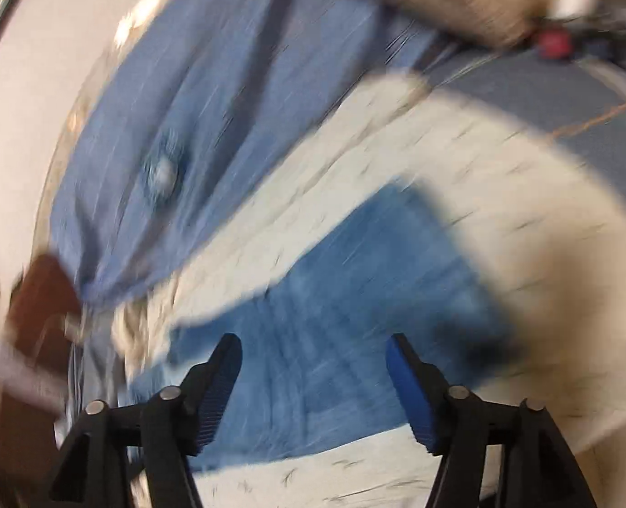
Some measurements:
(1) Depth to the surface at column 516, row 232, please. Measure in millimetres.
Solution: It's about 169 millimetres away.
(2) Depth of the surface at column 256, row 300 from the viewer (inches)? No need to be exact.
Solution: Roughly 13 inches.
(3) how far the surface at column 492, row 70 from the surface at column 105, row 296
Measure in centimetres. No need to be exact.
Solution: approx 95 centimetres
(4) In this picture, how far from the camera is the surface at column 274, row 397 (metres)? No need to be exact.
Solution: It's 0.25 metres away.
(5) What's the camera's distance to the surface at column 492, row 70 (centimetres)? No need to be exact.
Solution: 25 centimetres from the camera.
